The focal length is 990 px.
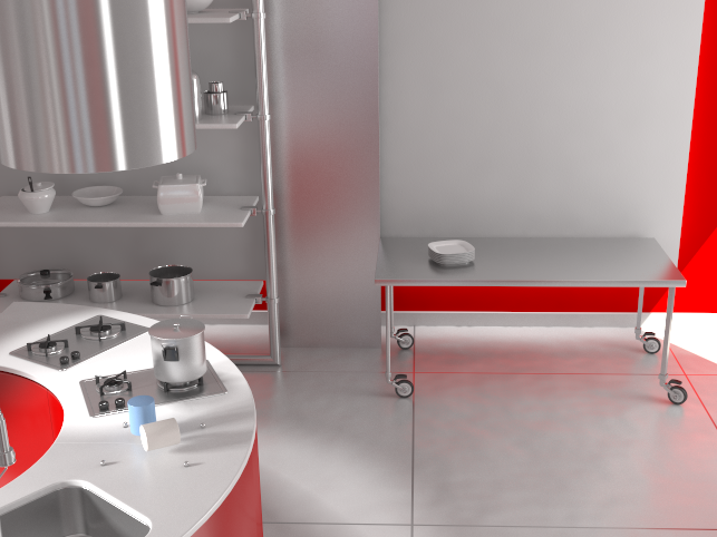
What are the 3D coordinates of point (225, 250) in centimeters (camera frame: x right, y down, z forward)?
(-77, -11, 577)

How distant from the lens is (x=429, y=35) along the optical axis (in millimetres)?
5308

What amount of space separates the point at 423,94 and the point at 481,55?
0.37m

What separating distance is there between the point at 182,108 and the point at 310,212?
2.42m

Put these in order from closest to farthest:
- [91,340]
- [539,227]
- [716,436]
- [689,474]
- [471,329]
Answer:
[91,340] < [689,474] < [716,436] < [539,227] < [471,329]

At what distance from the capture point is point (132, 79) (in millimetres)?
3011

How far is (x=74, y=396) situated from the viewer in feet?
10.9

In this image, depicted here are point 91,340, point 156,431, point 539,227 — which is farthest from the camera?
point 539,227

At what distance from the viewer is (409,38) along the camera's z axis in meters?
5.32

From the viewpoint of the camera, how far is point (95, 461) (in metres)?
2.91

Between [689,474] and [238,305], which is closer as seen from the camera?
[689,474]

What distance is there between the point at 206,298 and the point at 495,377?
1663 millimetres

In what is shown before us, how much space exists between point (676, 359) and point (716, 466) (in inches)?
47.3

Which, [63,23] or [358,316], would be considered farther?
[358,316]

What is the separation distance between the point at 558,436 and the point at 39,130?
2911mm

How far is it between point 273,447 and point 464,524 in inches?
42.8

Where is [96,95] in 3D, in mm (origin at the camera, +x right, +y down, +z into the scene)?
(-781, -516, 2977)

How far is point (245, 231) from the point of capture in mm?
5729

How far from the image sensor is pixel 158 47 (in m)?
3.05

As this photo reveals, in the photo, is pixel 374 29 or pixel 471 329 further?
pixel 471 329

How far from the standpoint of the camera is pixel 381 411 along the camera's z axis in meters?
5.07

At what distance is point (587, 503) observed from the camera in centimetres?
423

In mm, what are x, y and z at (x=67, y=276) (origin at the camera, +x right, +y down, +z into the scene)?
(-1637, 48, 5589)
